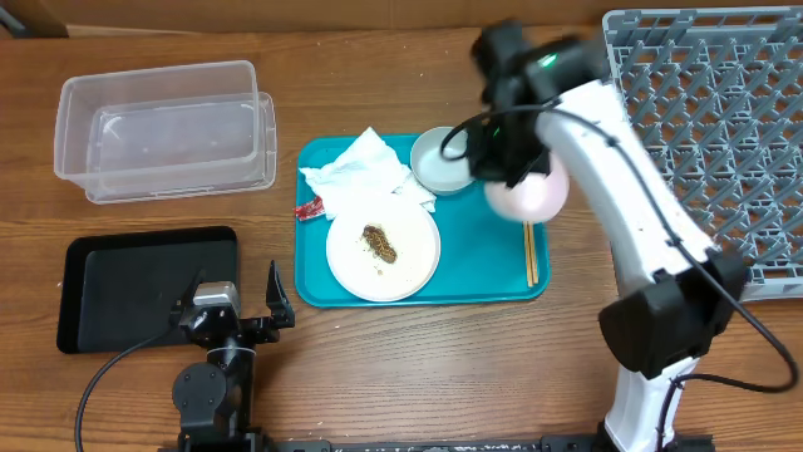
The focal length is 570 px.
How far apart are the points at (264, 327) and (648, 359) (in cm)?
42.8
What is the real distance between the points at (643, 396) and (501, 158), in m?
0.292
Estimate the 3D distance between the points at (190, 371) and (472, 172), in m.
0.382
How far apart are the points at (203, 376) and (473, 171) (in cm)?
37.4
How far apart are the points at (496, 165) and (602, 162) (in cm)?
20.0
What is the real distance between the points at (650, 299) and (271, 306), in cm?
44.5
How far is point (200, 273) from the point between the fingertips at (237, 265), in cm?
4.9
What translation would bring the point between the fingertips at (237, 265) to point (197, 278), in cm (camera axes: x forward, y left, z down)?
-1.6, 4.8, 1.5
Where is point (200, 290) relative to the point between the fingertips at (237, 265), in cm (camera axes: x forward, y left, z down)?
-0.2, 5.0, 3.3
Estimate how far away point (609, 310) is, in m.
0.517
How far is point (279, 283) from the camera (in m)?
0.756
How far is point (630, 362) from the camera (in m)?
0.515
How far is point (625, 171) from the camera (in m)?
0.475
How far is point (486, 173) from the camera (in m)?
0.677
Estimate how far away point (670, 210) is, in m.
0.466
